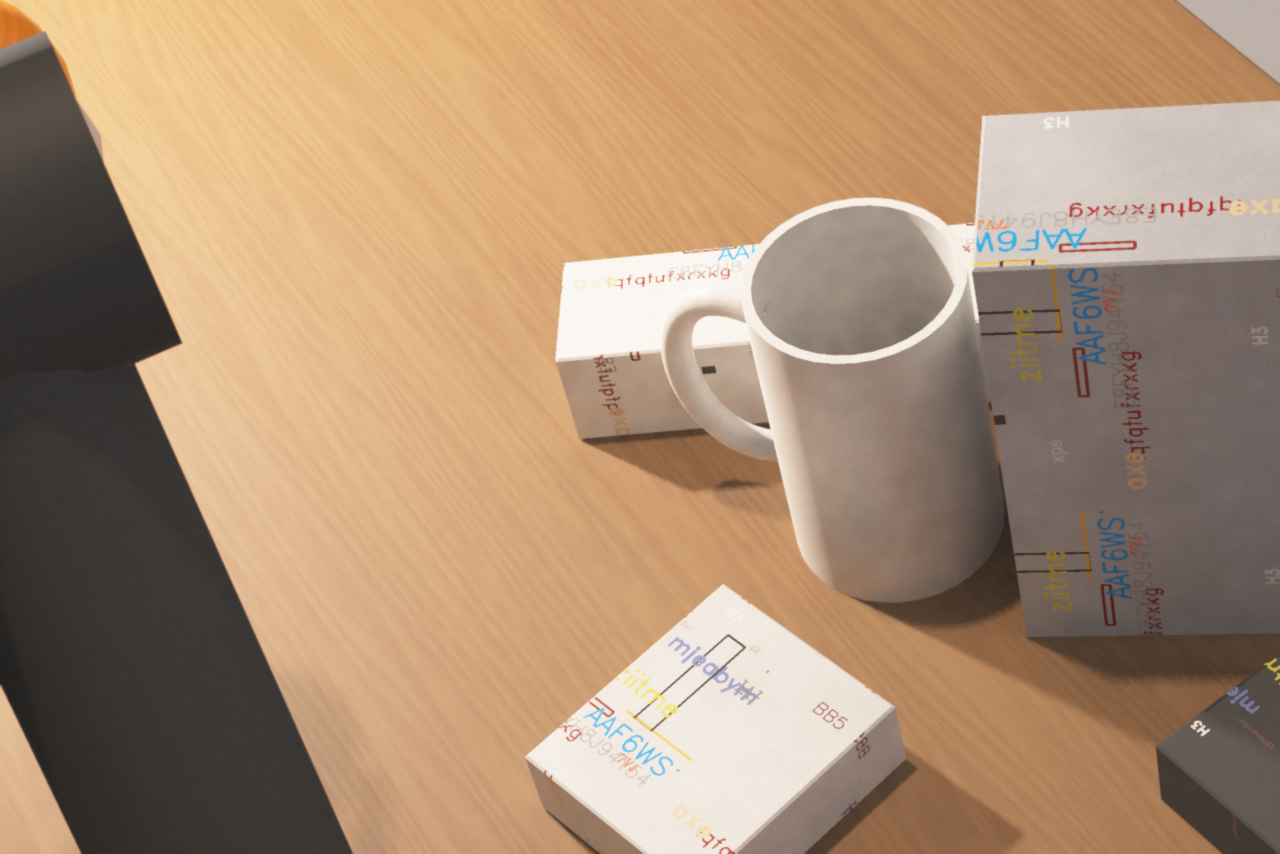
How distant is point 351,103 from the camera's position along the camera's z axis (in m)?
1.142

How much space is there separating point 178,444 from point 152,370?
39 mm

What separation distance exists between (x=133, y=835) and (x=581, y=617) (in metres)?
0.380

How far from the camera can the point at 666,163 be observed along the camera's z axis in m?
1.089

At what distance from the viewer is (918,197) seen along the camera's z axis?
1.053 meters

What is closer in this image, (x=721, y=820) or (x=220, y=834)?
(x=220, y=834)

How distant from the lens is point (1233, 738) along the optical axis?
850 millimetres

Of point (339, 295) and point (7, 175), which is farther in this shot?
point (339, 295)

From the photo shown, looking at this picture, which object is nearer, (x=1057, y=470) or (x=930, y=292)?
(x=1057, y=470)

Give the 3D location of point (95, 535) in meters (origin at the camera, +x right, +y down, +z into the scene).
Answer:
(-0.101, 0.020, 0.567)

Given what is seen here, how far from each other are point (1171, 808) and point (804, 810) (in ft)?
0.345

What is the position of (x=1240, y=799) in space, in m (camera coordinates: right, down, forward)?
(0.165, 0.102, 0.836)

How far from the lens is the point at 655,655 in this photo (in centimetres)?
90.8

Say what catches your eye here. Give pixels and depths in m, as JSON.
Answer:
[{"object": "mug", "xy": [866, 419], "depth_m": 0.875}]

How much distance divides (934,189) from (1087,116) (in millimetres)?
223

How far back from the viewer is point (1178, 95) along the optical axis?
1063 mm

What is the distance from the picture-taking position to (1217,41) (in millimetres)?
1077

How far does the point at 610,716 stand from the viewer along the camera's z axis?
0.896 m
